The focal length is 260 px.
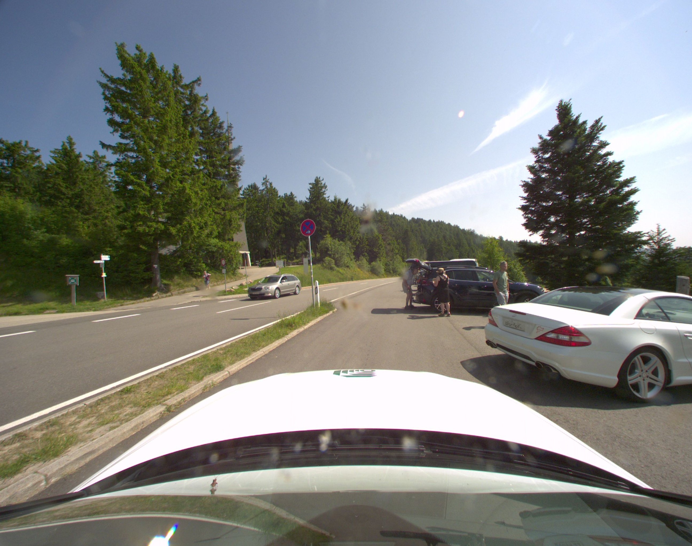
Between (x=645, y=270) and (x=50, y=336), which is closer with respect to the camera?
(x=50, y=336)

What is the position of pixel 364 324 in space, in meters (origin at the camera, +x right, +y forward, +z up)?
(0.39, 7.46, -1.50)

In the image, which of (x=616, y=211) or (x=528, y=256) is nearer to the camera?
(x=616, y=211)

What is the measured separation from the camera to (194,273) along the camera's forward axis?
24.8 meters

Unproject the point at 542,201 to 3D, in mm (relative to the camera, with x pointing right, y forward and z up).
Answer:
(11991, 16207, 4322)

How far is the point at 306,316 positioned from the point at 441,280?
4.43m

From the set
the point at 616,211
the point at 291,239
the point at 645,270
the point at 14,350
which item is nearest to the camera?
the point at 14,350

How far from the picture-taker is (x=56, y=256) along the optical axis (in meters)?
19.7

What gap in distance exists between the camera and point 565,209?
1417 cm

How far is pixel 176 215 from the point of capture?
21.5 metres

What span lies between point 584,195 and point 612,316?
700 inches

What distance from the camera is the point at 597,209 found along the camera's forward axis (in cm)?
1344

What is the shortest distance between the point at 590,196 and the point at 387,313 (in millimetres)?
14234

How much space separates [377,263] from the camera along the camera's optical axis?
237 feet

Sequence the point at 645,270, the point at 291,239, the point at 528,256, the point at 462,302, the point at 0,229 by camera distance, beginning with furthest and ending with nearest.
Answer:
the point at 291,239
the point at 645,270
the point at 0,229
the point at 528,256
the point at 462,302

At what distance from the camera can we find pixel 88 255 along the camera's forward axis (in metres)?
20.9

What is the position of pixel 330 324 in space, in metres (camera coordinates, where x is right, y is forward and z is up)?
(-0.60, 7.44, -1.51)

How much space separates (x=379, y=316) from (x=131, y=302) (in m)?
18.6

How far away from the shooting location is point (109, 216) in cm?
4997

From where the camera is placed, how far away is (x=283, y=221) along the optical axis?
66.8 metres

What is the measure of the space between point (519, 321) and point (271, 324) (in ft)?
19.9

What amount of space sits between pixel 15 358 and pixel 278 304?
8014 mm
